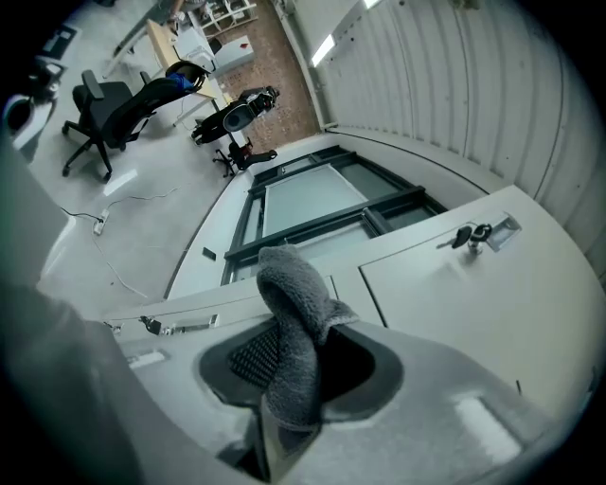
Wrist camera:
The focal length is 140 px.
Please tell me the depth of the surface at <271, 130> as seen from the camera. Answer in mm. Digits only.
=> 3311
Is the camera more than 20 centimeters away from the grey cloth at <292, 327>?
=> No.
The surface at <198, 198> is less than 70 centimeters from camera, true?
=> No.
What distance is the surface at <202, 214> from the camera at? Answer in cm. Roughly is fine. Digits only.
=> 167
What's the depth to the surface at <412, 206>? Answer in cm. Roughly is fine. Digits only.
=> 131
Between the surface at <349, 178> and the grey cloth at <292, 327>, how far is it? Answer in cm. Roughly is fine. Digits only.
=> 234
